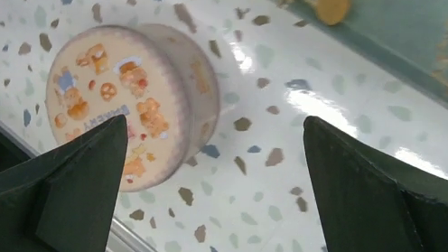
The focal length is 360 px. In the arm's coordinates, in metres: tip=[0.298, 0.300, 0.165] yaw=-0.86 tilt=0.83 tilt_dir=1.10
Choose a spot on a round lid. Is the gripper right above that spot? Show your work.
Round lid: pixel (109, 72)
Where the gripper would land: (289, 82)
Error right in the image: about -0.120 m
Error up in the image: about 0.011 m
Image right, in the arm's axes = (cos(yaw), sin(yaw)) = (cos(-0.86), sin(-0.86)) = (0.652, -0.758)
Image up, in the arm's axes = (-sin(yaw), cos(yaw)) = (0.758, 0.652)
Move = error right * image right + error up * image up = -0.120 * (0.652, -0.758) + 0.011 * (0.758, 0.652) = (-0.070, 0.098) m
Goal = tip + move = (0.298, 0.300) + (-0.070, 0.098) = (0.228, 0.398) m
Length of the move = sqrt((-0.070)^2 + 0.098^2) = 0.120 m
Lined up (within 0.02 m)? 0.120 >= 0.02, so no
